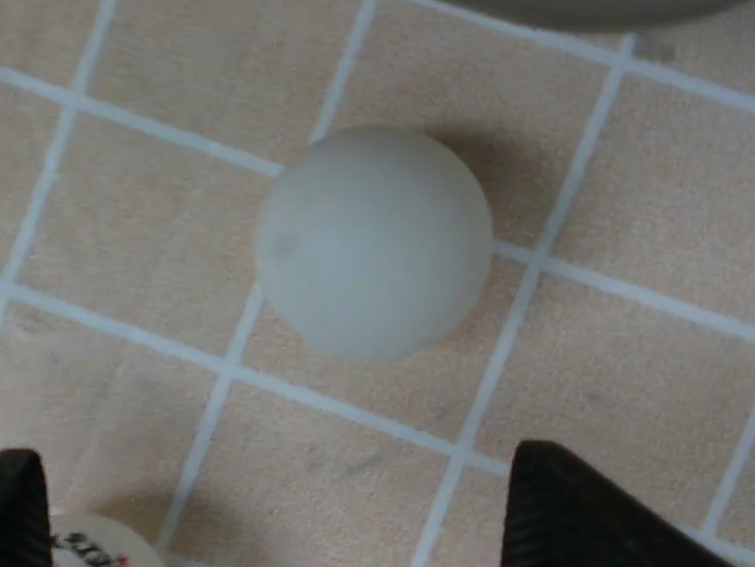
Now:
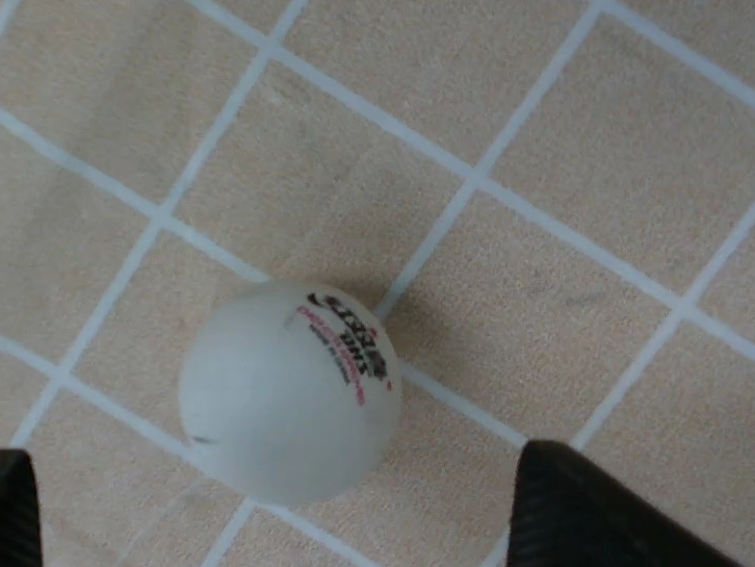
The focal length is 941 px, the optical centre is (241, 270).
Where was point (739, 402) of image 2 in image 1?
hidden
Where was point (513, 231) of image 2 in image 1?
[277, 413]
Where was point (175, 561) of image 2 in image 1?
out of view
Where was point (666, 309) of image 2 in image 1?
[445, 458]
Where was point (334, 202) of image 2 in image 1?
[100, 421]
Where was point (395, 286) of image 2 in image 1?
[179, 491]
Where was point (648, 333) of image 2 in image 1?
[436, 485]
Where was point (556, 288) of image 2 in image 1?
[334, 460]
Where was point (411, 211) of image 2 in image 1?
[175, 414]
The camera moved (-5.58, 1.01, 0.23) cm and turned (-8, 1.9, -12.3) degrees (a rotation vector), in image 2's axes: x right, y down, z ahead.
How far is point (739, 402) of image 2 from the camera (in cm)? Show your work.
In image 1: hidden, so can't triangulate
Depth by eye ~ 18.9 cm
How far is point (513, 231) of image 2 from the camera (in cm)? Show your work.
In image 1: (277, 413)
Lens distortion: small
With the camera's turn undone = (277, 413) rotated by (8, -1.9, 12.3) degrees = (229, 282)
Disparity in x = 229 - 513 = -284 px
Pixels from centre = 229 - 241 = -12 px
Depth = (focal length * move right - pixels from centre * move ahead) / disparity = (941 * (-5.58) - (-12) * 0.23) / (-284) = (-5250.78 - (-2.76)) / (-284) = -5248.02 / (-284) = 18.5 cm
